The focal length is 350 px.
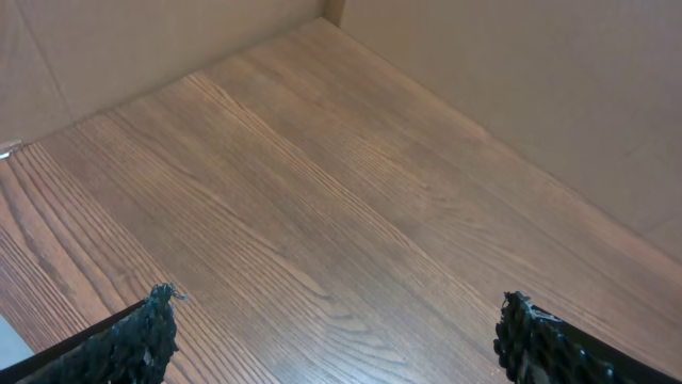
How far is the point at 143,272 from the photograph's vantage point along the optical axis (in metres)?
0.434

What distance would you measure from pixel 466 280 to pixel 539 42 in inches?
17.82

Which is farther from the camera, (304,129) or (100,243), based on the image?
(304,129)

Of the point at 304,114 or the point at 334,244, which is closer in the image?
the point at 334,244

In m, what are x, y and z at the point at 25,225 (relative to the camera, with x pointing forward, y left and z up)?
(0.430, 0.397, -0.041)

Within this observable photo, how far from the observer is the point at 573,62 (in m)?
0.614

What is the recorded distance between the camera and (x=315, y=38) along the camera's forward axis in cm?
80.6

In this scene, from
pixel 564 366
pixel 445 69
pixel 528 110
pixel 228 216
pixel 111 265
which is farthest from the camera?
pixel 445 69

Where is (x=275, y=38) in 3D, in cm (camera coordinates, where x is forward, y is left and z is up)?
(76.8, 14.8, 34.2)

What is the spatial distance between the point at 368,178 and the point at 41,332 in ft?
1.565

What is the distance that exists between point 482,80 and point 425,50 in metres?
0.139

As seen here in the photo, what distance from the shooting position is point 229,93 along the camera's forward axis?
2.103 ft

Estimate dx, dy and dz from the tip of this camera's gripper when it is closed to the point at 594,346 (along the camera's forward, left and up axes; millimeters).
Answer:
(-29, -50, 4)

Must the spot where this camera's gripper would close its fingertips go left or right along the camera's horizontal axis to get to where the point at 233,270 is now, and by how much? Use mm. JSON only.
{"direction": "left", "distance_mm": 144}

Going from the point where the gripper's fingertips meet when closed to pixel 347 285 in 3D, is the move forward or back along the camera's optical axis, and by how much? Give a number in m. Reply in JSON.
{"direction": "forward", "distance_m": 0.396}

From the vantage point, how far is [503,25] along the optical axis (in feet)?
2.124

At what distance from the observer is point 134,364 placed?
8.1cm

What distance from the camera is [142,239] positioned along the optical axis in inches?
17.92

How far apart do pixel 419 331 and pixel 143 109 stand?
55.6 cm

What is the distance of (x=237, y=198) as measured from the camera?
1.721 feet

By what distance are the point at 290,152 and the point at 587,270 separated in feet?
1.881

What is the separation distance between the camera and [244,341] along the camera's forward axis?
41.8 centimetres

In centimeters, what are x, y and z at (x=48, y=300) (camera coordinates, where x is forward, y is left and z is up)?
(39.3, 33.6, -12.3)

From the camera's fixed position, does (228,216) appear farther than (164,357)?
Yes

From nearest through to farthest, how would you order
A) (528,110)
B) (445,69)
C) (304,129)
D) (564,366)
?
(564,366) → (304,129) → (528,110) → (445,69)

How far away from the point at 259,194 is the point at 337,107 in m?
0.263

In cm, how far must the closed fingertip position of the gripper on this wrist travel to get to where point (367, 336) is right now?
39.7
